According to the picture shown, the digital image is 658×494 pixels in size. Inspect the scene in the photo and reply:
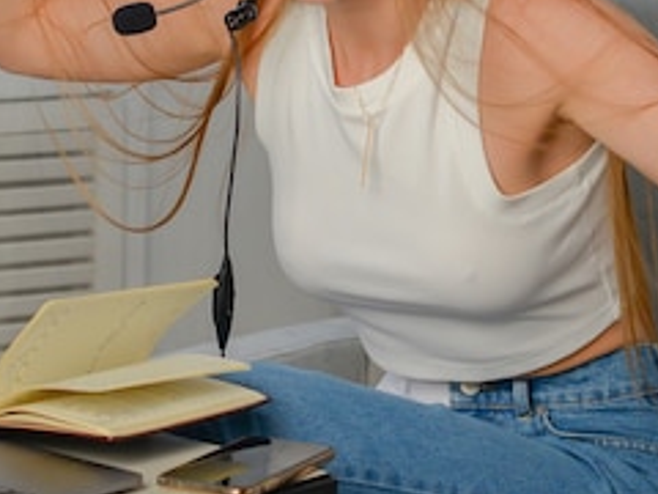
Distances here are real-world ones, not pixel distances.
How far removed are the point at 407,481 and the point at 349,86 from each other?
1.17ft

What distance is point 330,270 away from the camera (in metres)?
2.01

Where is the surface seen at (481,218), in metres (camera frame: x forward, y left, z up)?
(1.95, -0.11, 0.02)

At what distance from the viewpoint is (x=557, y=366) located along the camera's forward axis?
6.57 ft

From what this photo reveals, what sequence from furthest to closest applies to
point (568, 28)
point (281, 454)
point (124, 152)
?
point (124, 152)
point (568, 28)
point (281, 454)

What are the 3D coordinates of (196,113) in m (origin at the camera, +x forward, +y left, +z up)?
(2.58, 0.13, 0.13)

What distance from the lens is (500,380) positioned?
201cm

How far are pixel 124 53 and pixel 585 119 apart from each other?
1.47 ft

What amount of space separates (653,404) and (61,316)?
22.5 inches

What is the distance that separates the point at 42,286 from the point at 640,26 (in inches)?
30.3

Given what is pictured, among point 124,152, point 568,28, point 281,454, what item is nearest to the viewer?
point 281,454

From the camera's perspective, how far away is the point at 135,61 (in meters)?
2.18

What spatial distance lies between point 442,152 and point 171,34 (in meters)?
0.32

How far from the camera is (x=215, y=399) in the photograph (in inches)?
66.3

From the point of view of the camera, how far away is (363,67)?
203cm

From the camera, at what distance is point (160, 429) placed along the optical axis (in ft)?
5.31

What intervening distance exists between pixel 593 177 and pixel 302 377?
30 cm

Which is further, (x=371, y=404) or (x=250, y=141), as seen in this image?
(x=250, y=141)

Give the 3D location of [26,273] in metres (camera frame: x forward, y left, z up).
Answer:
(2.59, 0.30, -0.03)

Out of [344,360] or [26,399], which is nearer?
[26,399]

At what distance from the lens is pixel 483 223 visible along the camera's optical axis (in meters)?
1.95

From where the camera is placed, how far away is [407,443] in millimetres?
1816

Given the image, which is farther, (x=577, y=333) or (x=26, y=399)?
(x=577, y=333)
